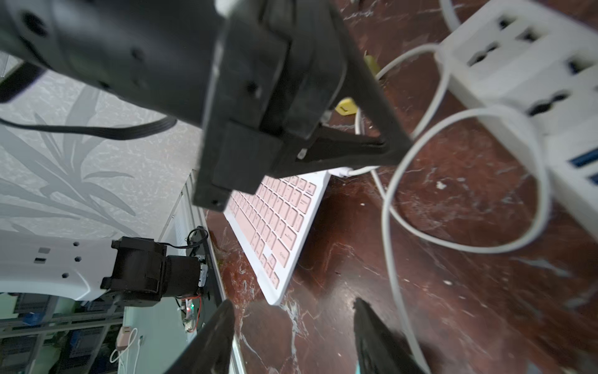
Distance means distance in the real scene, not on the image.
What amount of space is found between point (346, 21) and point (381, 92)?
276 mm

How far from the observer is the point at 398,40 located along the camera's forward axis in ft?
0.729

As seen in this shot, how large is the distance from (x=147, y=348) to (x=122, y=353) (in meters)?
0.201

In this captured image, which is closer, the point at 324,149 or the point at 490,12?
the point at 324,149

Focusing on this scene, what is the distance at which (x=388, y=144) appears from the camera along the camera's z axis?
111 millimetres

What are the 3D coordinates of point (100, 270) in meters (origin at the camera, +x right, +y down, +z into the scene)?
(-0.240, 0.096, 0.262)

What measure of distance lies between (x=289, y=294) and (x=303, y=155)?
18.5 centimetres

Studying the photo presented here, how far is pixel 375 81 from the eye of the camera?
0.080 m

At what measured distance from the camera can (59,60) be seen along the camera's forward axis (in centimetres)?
6.7

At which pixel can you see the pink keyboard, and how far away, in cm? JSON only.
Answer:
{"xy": [278, 220], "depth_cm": 22.4}

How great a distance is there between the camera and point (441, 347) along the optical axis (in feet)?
0.454

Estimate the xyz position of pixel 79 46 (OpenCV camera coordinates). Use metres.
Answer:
(-0.063, -0.040, 0.063)

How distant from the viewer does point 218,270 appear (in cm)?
36.3

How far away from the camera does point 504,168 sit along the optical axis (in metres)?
0.139

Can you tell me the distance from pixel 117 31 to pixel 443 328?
8.47 inches

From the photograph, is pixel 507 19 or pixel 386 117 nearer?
pixel 386 117

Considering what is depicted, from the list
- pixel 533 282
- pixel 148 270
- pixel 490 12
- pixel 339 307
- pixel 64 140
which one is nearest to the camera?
pixel 533 282

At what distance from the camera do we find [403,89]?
0.204 meters
